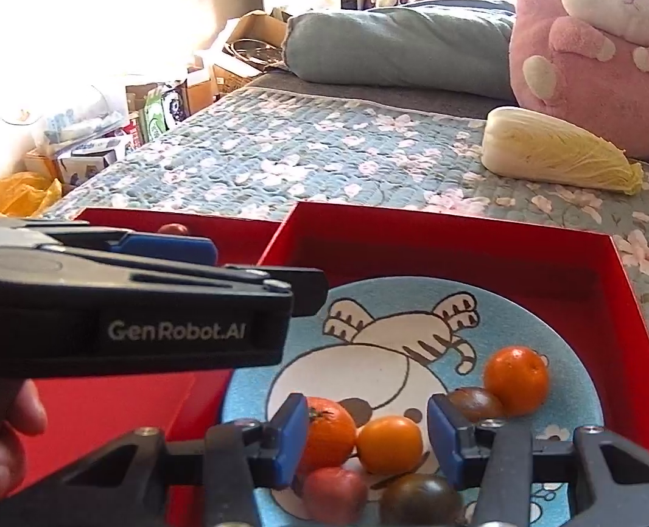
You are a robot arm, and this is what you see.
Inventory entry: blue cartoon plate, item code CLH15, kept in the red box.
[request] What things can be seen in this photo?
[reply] There is a black and blue gripper, a blue cartoon plate with small round produce, red boxes, a floral quilt, a cabbage, a pillow and a pink plush toy.
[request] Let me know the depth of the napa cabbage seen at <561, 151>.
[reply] 44.0 cm
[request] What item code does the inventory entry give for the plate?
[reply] The item code for the plate is CLH15.
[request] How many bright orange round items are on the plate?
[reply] Three orange items
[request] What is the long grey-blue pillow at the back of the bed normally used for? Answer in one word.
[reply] Sleeping
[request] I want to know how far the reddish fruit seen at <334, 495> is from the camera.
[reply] 18.3 cm
